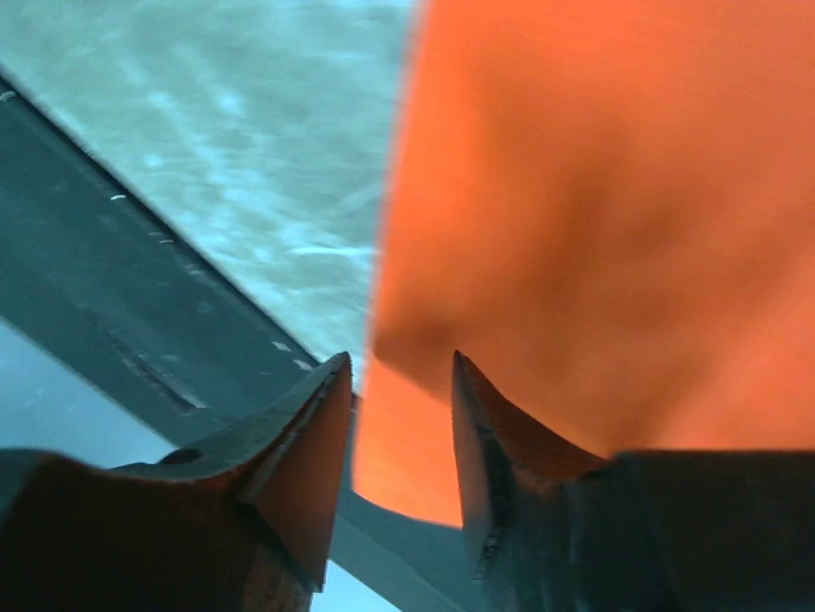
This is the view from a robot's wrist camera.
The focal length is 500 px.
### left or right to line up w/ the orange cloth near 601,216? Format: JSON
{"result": "right"}

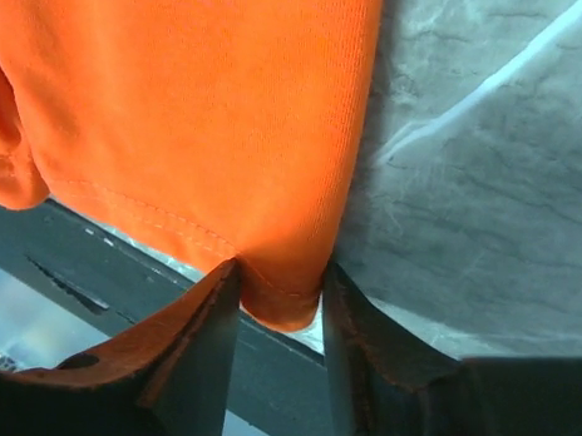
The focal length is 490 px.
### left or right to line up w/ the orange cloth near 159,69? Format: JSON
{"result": "left"}

